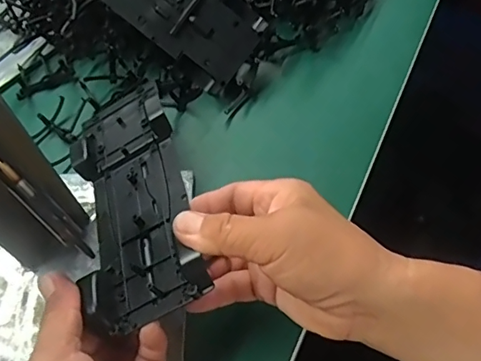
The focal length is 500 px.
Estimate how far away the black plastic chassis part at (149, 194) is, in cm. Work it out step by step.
Endpoints: (100, 110), (155, 320)
Actual size ≈ 14.5 cm
Apparent size = √((155 − 100)² + (320 − 110)²) = 217 px
Depth = focal length × actual size / apparent size = 500 × 14.5 / 217 = 33.4 cm
